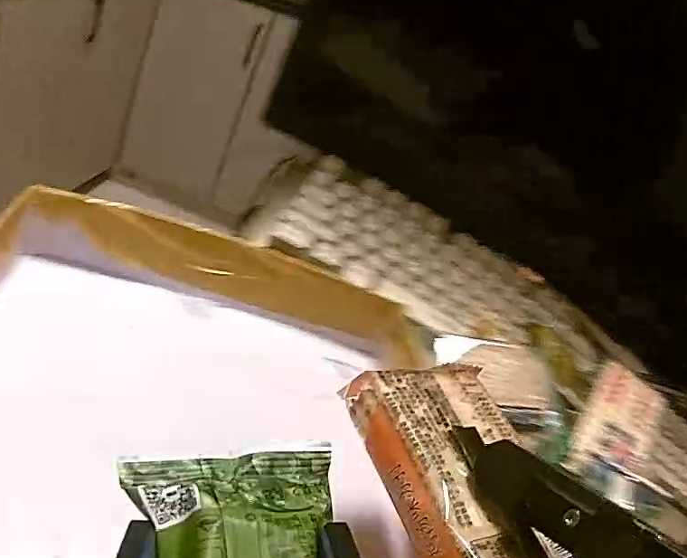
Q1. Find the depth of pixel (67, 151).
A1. The camera is 1312 mm from pixel (67, 151).

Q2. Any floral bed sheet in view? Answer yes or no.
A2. No.

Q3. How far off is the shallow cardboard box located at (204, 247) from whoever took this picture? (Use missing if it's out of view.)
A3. It's 291 mm away.

